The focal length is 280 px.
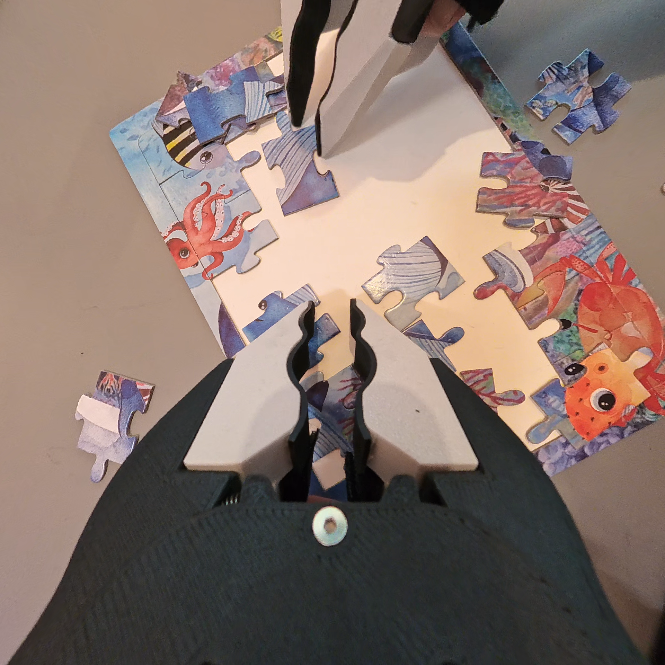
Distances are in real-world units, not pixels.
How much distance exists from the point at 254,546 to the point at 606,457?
18.6 centimetres

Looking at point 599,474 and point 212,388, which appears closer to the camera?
point 212,388

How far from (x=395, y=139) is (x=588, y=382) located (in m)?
0.171

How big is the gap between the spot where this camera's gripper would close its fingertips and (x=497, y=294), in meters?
0.092

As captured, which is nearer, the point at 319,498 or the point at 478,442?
the point at 478,442

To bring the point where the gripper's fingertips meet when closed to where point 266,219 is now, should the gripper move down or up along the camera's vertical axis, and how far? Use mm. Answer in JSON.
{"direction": "up", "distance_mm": 52}

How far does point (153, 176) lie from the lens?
0.566ft

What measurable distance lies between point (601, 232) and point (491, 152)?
0.074 meters

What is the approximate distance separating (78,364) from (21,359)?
0.037m

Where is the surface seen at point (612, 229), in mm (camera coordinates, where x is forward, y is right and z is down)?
(152, 152, -56)

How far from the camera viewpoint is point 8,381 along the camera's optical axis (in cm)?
17.0

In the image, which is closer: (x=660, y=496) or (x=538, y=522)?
(x=538, y=522)

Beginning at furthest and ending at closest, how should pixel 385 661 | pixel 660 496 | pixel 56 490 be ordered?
1. pixel 56 490
2. pixel 660 496
3. pixel 385 661

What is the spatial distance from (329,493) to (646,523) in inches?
6.32

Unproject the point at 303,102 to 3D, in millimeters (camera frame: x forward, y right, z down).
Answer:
(156, -16, -128)

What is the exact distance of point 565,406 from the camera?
14.6cm

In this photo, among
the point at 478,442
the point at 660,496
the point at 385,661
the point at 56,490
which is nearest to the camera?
the point at 385,661

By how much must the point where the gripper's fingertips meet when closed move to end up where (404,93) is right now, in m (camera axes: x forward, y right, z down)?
(0.013, 0.042, -0.126)

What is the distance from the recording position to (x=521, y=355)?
0.151 metres

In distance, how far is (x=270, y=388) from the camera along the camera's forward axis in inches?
3.23

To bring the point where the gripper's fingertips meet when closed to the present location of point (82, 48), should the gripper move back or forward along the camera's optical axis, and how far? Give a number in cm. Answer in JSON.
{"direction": "forward", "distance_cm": 3.0}

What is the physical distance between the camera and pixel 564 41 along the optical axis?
160mm

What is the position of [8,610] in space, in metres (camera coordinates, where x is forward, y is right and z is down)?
(0.160, -0.186, 0.159)

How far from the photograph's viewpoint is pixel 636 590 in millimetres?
139

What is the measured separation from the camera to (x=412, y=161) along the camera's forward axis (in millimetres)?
162

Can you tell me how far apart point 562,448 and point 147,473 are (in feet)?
0.606

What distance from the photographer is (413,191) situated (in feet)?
0.528
